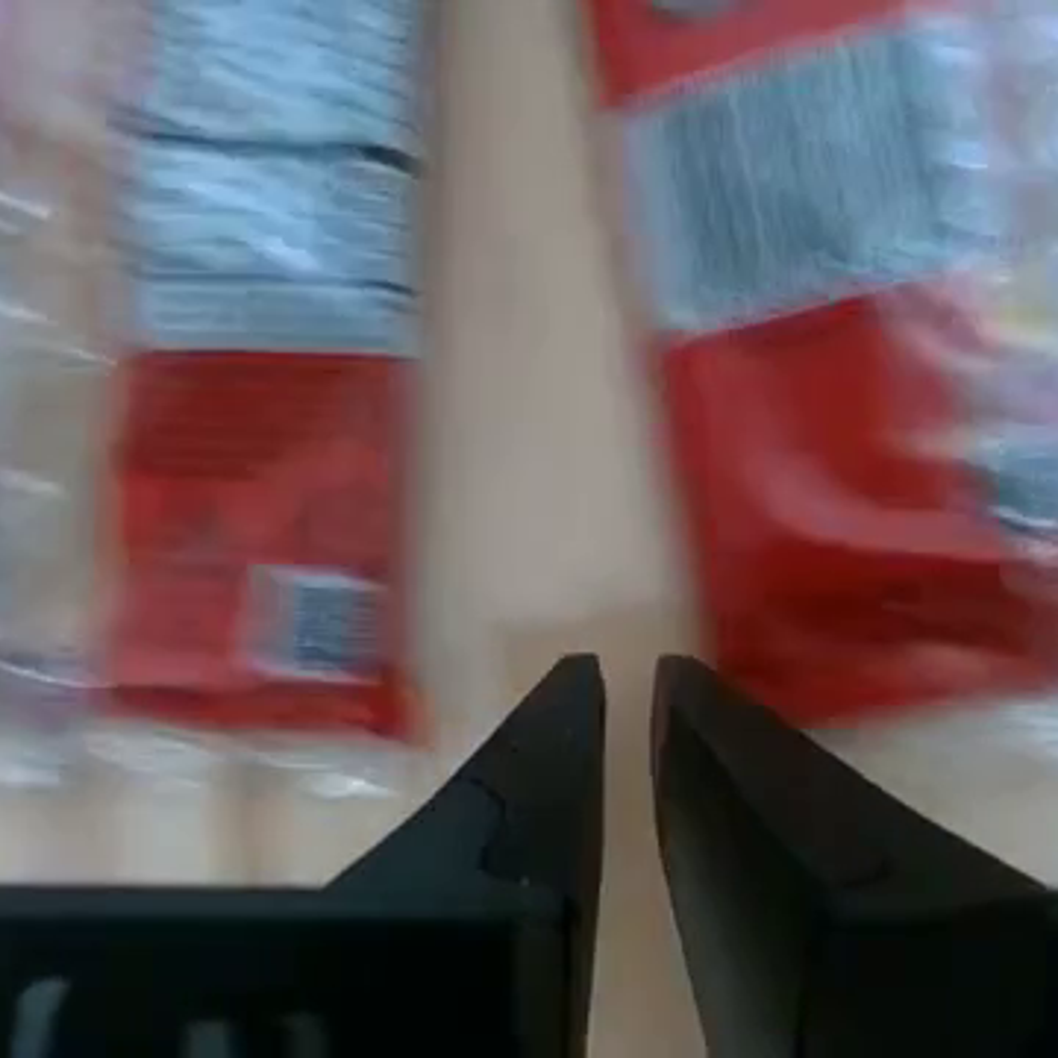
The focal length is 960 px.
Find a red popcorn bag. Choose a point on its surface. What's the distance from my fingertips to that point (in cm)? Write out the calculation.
Where the fingertips would meet: at (631, 698), depth ~ 10.9 cm
Red popcorn bag: at (271, 121), depth ~ 12.9 cm
Forward = object depth - fingertip depth = 12.9 - 10.9 = 2.0 cm
Right of the fingertips ~ -4.7 cm
Down from the fingertips ~ -7.5 cm
Straight-line distance = sqrt(forward**2 + right**2 + down**2) = sqrt(2.0**2 + (-4.7)**2 + (-7.5)**2) = 9.1 cm
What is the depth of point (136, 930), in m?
0.03
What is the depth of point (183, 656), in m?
0.12
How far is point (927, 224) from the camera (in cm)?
10.5
